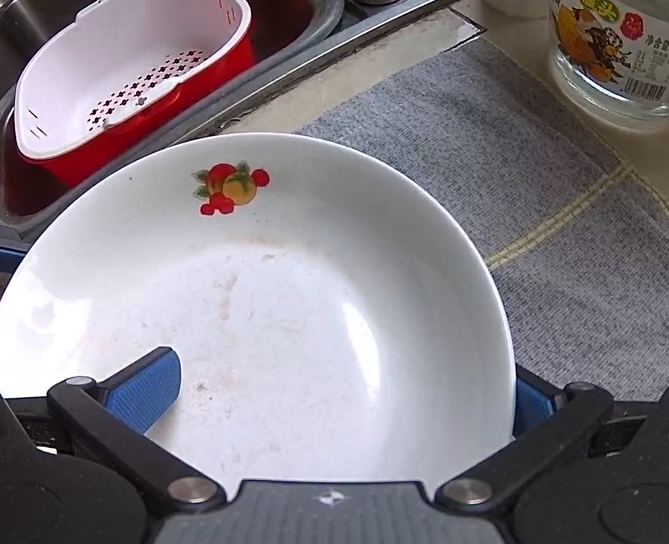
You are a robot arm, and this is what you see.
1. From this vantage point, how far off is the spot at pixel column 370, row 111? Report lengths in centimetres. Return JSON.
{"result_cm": 24.0}
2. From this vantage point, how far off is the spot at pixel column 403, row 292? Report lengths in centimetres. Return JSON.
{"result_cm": 14.7}
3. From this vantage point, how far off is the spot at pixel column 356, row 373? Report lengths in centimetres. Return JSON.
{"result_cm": 14.7}
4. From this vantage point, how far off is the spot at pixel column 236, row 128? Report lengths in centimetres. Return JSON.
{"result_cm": 25.5}
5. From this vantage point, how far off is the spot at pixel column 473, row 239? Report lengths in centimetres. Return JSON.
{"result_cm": 19.9}
